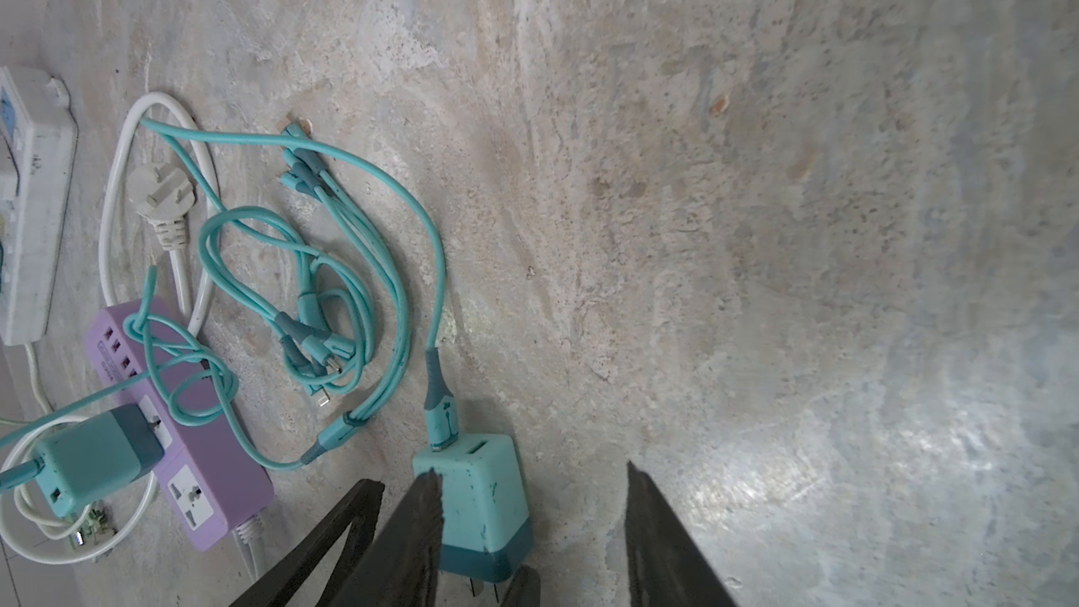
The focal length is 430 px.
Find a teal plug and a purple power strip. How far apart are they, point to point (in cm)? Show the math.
Teal plug: at (102, 453), depth ≈ 25.6 cm
Purple power strip: at (217, 487), depth ≈ 27.0 cm
Difference in the image plane ≈ 6.5 cm
Depth difference = 27.0 − 25.6 = 1.4 cm
Straight-line distance = √(difference in the image plane² + depth difference²) = √(6.5² + 1.4²) = 6.6 cm
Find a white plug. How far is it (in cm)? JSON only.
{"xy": [158, 183], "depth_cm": 28.0}
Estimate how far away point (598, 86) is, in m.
0.148
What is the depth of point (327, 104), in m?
0.219
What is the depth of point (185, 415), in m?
0.240
